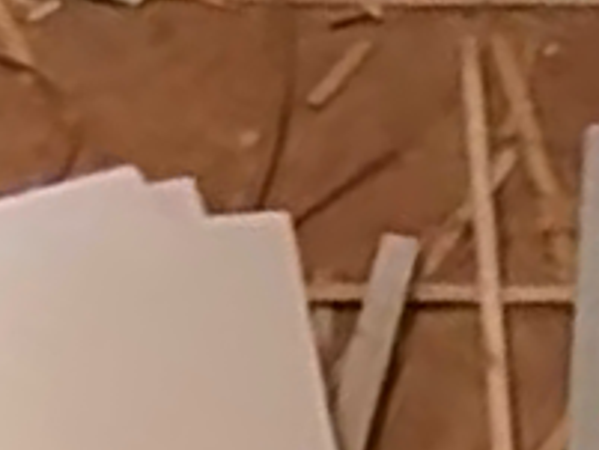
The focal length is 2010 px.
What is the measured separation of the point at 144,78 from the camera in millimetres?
2018

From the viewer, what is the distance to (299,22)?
2065 millimetres

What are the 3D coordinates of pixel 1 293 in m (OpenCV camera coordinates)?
(-0.231, 0.053, 1.572)

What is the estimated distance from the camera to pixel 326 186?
184.8 centimetres

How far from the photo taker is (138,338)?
1504mm

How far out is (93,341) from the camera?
150.5 cm

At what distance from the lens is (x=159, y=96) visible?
6.497ft

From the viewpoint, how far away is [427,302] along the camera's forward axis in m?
1.741

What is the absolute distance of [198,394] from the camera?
146.6cm

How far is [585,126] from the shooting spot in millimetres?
1891

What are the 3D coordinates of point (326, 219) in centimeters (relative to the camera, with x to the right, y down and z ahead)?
(2.4, -0.5, 180.8)
